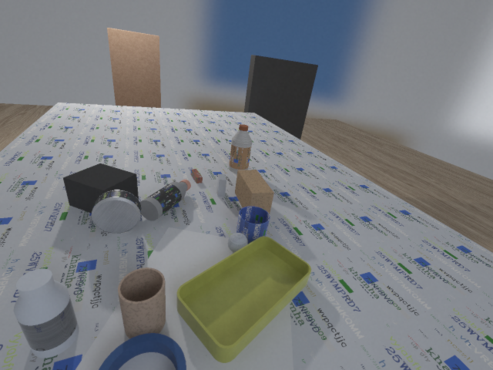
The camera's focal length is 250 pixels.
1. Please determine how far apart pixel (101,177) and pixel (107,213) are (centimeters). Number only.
11.9
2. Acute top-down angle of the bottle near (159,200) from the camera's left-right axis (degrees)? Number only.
70
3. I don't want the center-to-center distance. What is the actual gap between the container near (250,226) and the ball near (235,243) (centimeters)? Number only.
0.8
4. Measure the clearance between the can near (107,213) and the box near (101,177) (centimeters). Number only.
2.0
